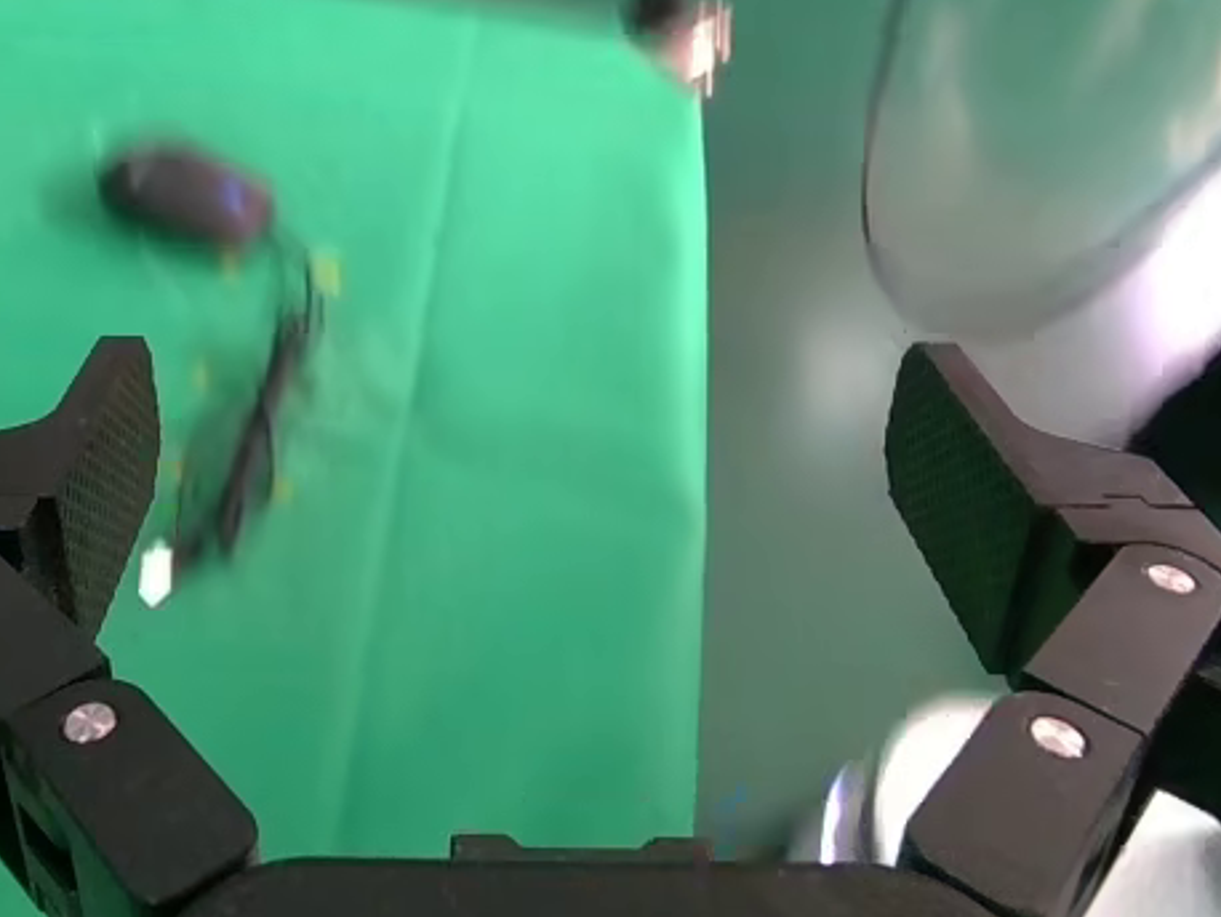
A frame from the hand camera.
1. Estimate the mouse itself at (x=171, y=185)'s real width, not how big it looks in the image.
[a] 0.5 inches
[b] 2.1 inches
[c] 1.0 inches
b
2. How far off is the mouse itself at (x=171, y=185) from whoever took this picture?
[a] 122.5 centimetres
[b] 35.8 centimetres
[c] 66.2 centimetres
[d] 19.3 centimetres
c
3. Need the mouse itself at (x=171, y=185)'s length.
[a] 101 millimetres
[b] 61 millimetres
a
